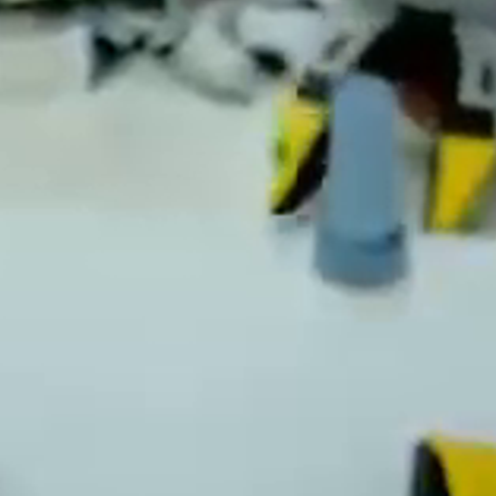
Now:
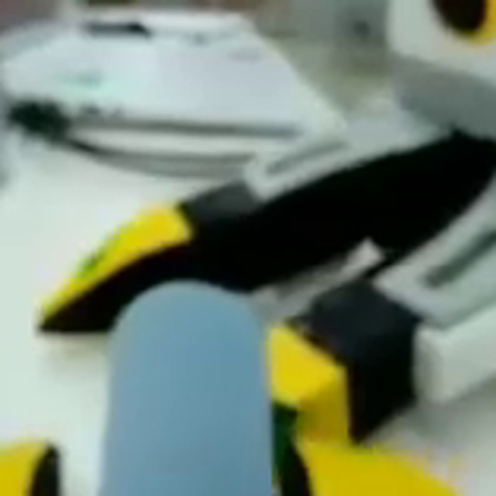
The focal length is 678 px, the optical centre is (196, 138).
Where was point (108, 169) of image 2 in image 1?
hidden
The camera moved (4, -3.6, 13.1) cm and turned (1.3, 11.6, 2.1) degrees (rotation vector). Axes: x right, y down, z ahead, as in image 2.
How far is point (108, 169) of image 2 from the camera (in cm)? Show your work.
Same point in image 1: hidden, so can't triangulate
Depth ≈ 34.5 cm
